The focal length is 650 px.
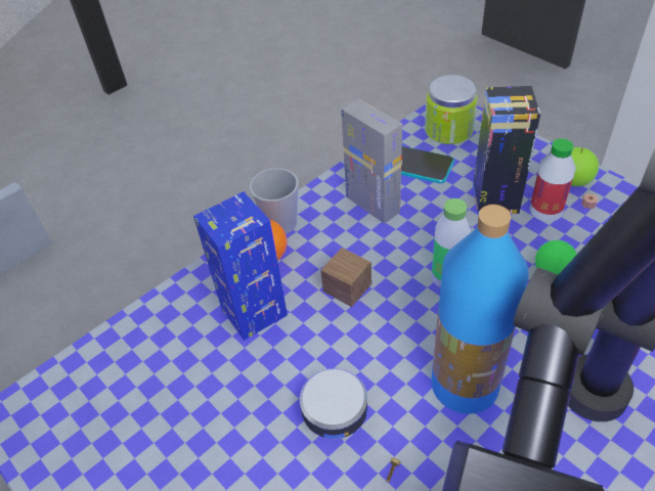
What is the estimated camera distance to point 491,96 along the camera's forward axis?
0.946m

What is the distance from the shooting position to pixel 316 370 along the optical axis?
34.74 inches

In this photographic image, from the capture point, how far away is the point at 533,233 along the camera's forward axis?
1025 millimetres

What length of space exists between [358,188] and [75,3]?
71.34 inches

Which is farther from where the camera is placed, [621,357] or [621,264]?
[621,357]

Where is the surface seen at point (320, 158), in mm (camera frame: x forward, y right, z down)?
(2315, -24, -310)

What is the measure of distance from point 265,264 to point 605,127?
188.2 centimetres

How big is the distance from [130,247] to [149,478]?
4.516 feet

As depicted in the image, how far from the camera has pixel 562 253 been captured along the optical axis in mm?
920

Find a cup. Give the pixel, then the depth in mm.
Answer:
(274, 189), 1060 mm

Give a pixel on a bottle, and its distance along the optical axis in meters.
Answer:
[477, 314], 0.673 meters

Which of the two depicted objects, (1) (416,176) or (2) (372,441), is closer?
(2) (372,441)

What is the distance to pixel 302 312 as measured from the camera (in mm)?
950

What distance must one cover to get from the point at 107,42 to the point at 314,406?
7.110ft

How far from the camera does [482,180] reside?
100.8cm

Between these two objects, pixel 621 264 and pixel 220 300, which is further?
pixel 220 300

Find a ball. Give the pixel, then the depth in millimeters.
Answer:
(555, 256), 921 millimeters

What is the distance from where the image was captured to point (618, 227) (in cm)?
51.2

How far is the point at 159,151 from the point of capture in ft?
7.864

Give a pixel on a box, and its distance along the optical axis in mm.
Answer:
[243, 263], 821 mm

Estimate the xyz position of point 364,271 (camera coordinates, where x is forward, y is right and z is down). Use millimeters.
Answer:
(934, 53, 37)
